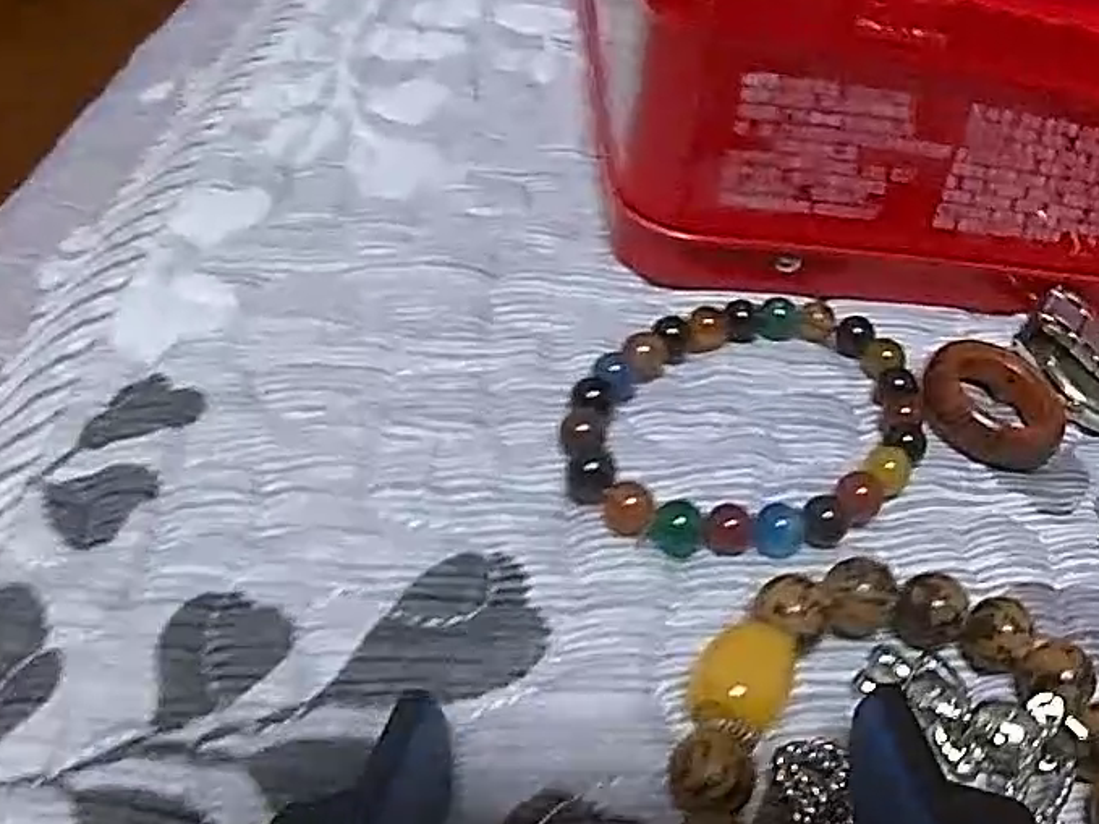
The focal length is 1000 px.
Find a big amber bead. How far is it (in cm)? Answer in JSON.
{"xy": [743, 677], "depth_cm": 12.9}
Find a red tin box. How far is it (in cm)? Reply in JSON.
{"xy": [887, 55], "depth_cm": 16.1}
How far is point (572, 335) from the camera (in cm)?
18.3
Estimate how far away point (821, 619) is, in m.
0.139
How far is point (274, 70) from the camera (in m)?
0.239
